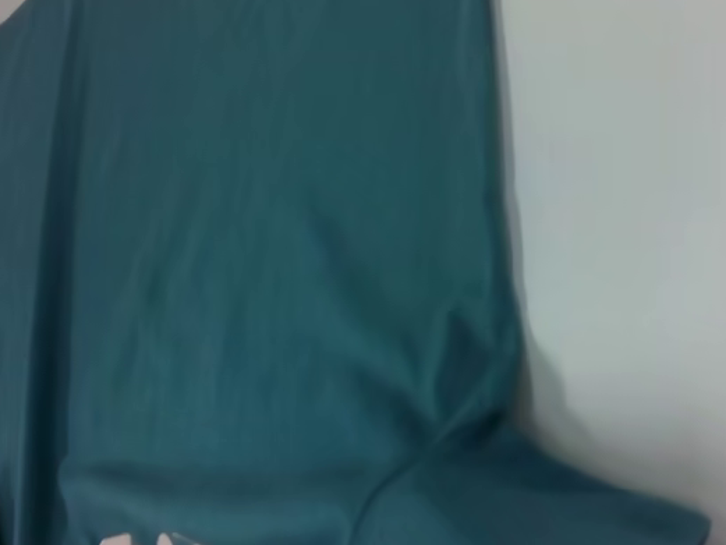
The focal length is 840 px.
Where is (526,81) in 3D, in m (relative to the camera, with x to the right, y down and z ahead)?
(0.067, -0.078, 0.347)

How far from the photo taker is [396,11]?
41.1cm

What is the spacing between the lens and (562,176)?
0.323 m

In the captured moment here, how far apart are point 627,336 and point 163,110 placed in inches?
13.80

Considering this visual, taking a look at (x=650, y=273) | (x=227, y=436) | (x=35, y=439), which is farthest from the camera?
(x=35, y=439)

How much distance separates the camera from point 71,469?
498 mm

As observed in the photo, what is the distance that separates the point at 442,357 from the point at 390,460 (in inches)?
1.85

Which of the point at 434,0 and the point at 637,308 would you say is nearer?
the point at 637,308

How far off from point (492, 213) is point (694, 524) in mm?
144

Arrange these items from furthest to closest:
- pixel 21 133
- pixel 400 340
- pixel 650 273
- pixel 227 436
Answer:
pixel 21 133 → pixel 227 436 → pixel 400 340 → pixel 650 273

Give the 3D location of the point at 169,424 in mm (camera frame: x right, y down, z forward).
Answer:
(-102, 80, 451)

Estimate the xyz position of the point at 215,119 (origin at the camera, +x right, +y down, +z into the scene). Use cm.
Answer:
(-8.5, -8.8, 49.5)

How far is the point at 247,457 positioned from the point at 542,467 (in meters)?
0.165

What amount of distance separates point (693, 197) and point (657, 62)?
5.6 centimetres

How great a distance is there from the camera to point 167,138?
52.5 centimetres

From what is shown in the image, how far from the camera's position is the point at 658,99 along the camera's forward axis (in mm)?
302

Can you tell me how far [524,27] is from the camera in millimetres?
354

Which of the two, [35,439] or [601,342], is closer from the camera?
[601,342]

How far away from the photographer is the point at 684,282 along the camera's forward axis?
0.279 meters

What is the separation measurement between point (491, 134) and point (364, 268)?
0.083 metres

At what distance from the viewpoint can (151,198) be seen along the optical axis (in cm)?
52.0

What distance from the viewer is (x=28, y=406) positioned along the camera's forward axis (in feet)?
1.725

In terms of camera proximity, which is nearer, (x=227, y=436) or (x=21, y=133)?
(x=227, y=436)
